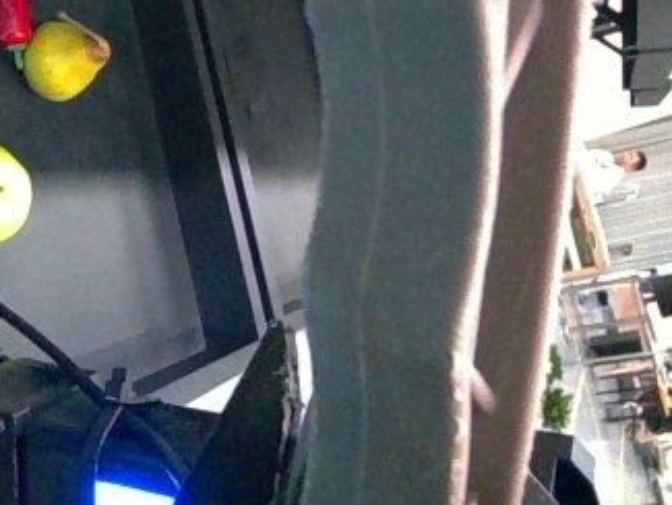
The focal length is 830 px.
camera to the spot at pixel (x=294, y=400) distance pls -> It's roughly 8.6 centimeters from the lens.
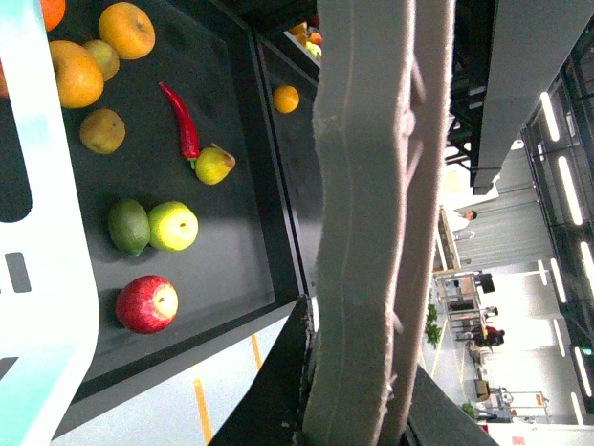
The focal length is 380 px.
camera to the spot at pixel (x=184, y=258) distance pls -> It's roughly 66.5 centimeters from the lens.
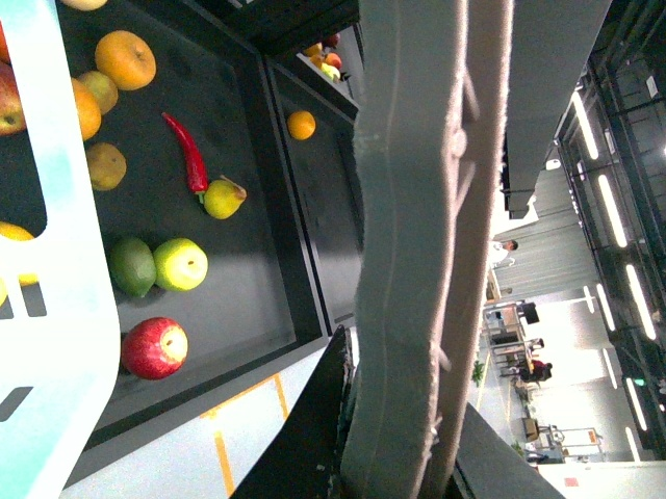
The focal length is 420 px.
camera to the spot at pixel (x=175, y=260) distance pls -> It's roughly 59.1 centimeters from the lens.
